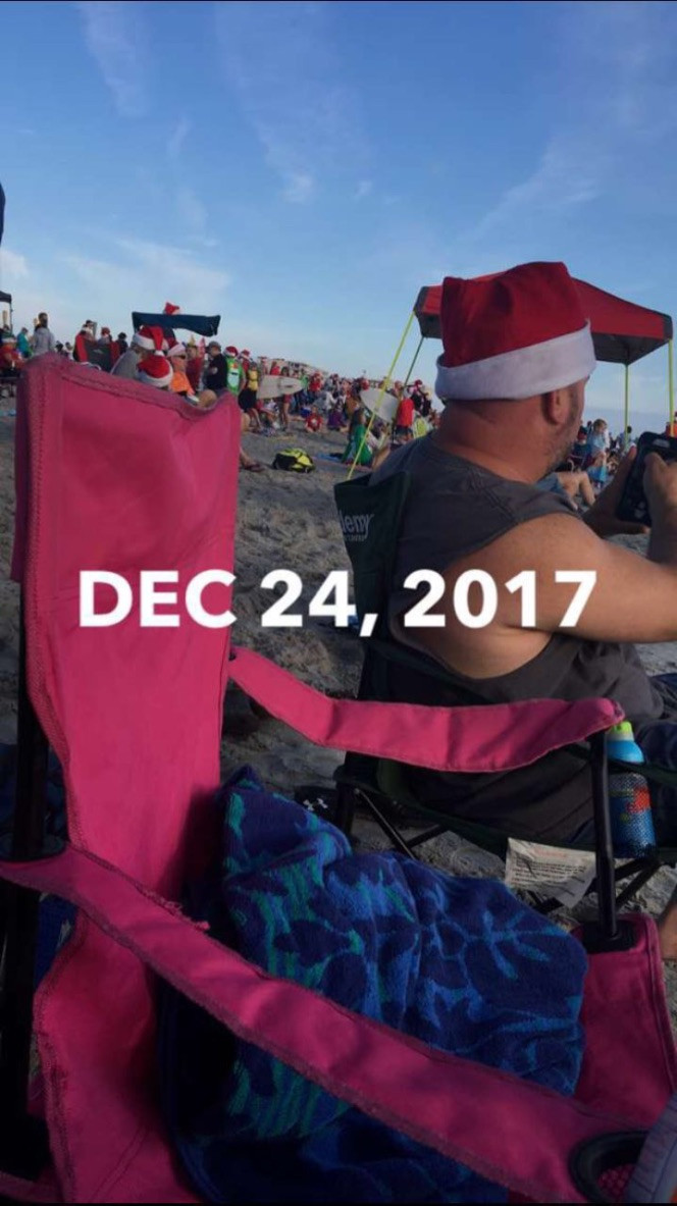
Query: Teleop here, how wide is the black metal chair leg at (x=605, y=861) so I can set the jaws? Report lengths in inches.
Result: That'd be about 0.7 inches.
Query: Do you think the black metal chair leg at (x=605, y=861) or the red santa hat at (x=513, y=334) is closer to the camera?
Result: Pretty sure it's the black metal chair leg.
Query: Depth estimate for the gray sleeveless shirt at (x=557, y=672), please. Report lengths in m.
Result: That's 1.471 meters.
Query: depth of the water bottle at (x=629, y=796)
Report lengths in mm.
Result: Close to 1337 millimeters.
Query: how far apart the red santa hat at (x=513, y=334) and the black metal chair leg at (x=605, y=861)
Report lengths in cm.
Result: ~72.5 centimeters
